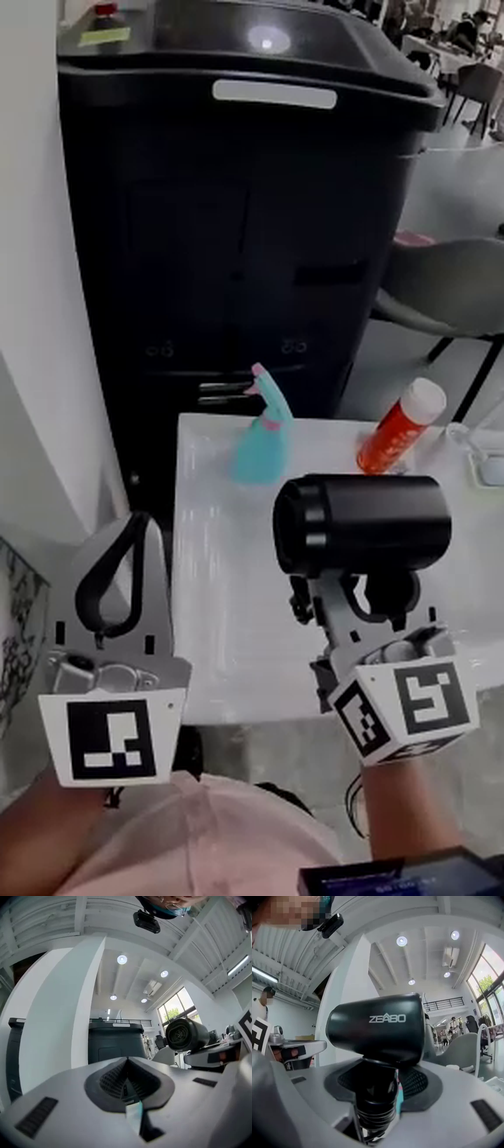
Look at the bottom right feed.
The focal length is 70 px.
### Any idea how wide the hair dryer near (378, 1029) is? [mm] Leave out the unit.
78

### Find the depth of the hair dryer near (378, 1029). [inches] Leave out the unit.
3.0

